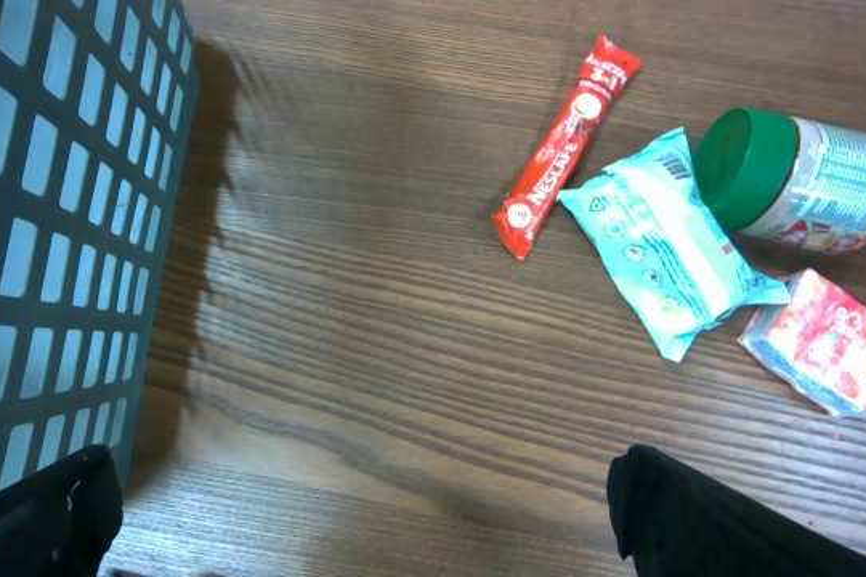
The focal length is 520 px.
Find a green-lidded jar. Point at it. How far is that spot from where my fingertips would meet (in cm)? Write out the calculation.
Where the fingertips would meet: at (366, 473), depth ≈ 9.5 cm
Green-lidded jar: at (789, 170), depth ≈ 26.5 cm
Ahead = object depth − fingertip depth = 26.5 − 9.5 = 17.0 cm
Right of the fingertips ≈ 21.7 cm
Down from the fingertips ≈ -9.5 cm
Straight-line distance = √(ahead² + right² + down²) = √(17.0² + 21.7² + (-9.5)²) = 29.2 cm
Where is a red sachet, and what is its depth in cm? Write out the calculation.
Location: (611, 66)
Opposite edges: (503, 244), (620, 50)
Span in the image = √((620 − 503)² + (244 − 50)²) = 227 px
Actual span ≈ 14.9 cm
Depth = focal length × actual span ÷ span in the image = 520 × 14.9 ÷ 227 = 34.1 cm
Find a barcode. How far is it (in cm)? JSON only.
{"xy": [671, 161], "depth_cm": 30.1}
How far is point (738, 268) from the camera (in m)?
0.282
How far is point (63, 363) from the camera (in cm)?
21.2
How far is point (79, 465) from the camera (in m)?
0.084
